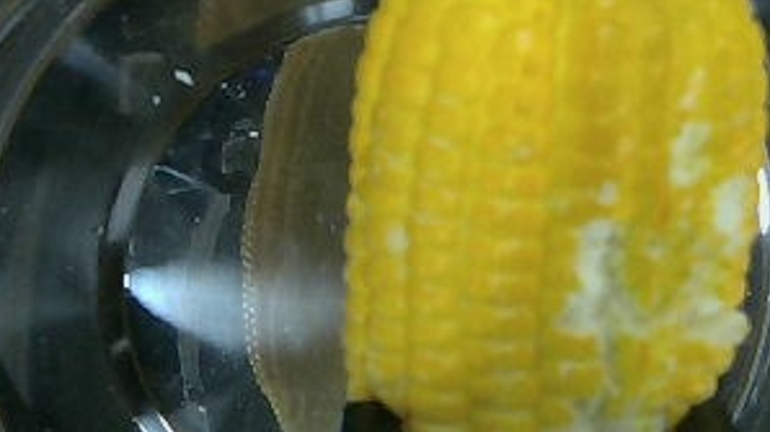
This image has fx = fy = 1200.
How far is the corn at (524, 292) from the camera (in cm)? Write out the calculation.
True span: about 5.1 cm
Endpoints: (348, 287), (743, 299)
Apparent span = sqrt((743 - 348)^2 + (299 - 287)^2) = 395 px
Distance from the camera = focal length * true span / apparent span = 1200 * 5.1 / 395 = 15.5 cm
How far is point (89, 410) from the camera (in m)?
0.265
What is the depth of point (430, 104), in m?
0.152
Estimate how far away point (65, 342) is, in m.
0.262
